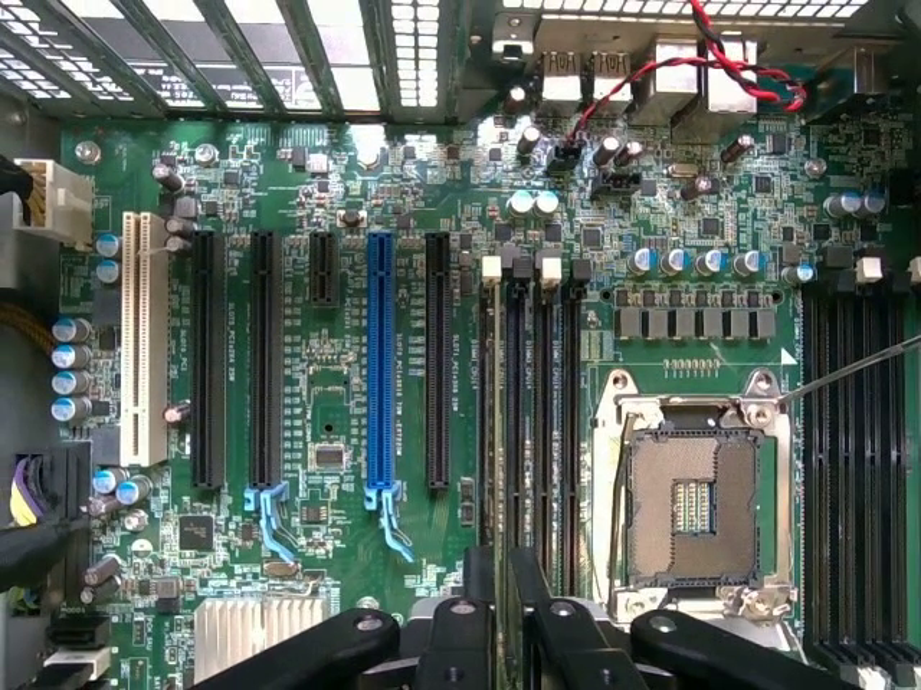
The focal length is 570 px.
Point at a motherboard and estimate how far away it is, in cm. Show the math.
Pixel: (379, 351)
Edges: (56, 406), (757, 396)
Apparent span = sqrt((757 - 56)^2 + (406 - 396)^2) = 701 px
True span ≈ 25.4 cm
Distance from the camera = focal length * true span / apparent span = 570 * 25.4 / 701 = 20.7 cm
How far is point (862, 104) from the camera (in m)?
0.203
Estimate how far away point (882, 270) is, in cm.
20.2
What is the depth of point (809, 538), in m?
0.215
